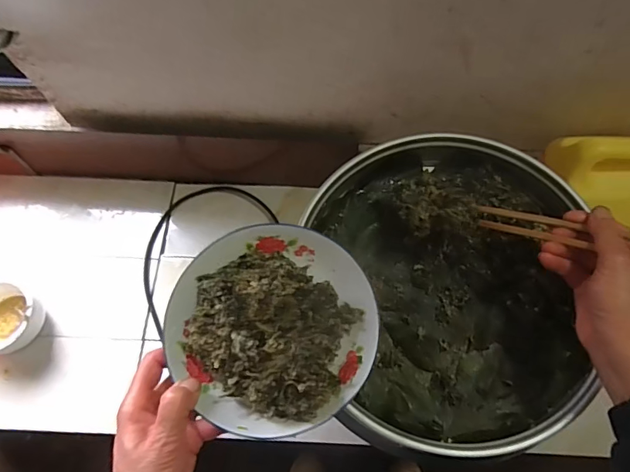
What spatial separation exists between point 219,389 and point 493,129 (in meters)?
0.521

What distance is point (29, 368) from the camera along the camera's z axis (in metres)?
0.750

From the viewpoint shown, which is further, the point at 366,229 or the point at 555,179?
the point at 366,229

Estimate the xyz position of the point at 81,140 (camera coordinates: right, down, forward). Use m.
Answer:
(-0.419, -0.171, 0.848)

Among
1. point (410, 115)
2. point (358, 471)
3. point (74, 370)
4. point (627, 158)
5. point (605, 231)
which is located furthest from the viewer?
point (358, 471)

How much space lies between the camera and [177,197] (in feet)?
2.757

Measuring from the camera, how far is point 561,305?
470 millimetres

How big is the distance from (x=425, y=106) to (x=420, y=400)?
390mm

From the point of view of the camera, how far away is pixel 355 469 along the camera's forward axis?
123.4 centimetres

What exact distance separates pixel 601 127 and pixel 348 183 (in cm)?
38.9

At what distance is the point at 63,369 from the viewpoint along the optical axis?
759 millimetres

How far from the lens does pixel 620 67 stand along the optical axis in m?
0.539

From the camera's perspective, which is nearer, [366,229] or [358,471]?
[366,229]

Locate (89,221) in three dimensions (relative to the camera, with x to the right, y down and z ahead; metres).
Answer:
(-0.403, -0.027, 0.845)

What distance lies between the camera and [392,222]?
21.79 inches

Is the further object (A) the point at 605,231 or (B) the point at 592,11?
(B) the point at 592,11

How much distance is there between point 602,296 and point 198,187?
67.7 cm

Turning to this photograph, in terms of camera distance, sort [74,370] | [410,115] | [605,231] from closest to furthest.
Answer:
[605,231], [410,115], [74,370]

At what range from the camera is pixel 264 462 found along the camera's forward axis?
47.14 inches

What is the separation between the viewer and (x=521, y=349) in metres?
0.491

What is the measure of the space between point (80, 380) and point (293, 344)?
0.545 metres

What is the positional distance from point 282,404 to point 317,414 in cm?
3.0

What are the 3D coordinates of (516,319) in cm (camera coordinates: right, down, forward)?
(22.8, 9.5, 49.9)
